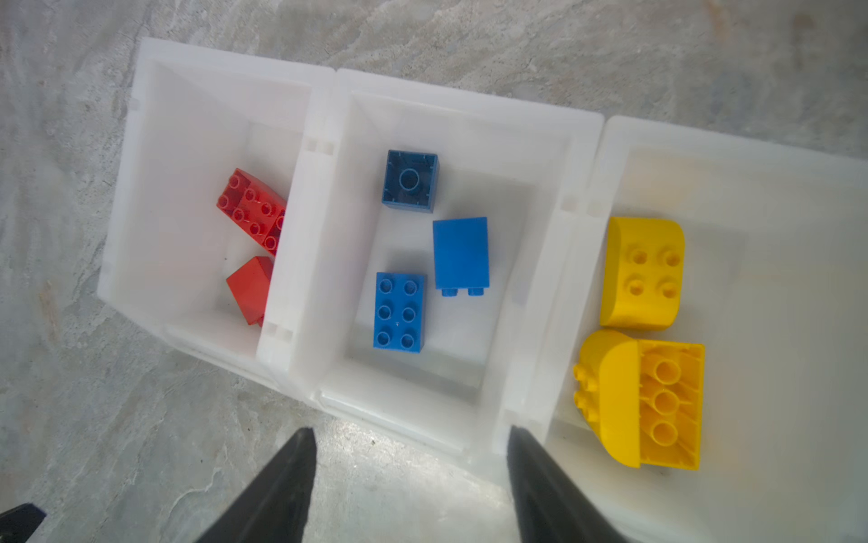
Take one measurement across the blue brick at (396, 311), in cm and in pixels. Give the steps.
Real span ~ 3.2 cm
Edge pixels: (375, 311), (424, 313)
Apparent span = sqrt((424 - 375)**2 + (313 - 311)**2) = 49 px
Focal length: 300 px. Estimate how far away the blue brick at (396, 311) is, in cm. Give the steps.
Depth = focal length * real span / apparent span = 300 * 3.2 / 49 = 19.6 cm
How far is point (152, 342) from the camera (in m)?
0.269
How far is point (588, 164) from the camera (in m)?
0.122
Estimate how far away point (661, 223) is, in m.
0.171
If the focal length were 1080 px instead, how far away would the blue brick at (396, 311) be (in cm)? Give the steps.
Depth = focal length * real span / apparent span = 1080 * 3.2 / 49 = 70.5 cm
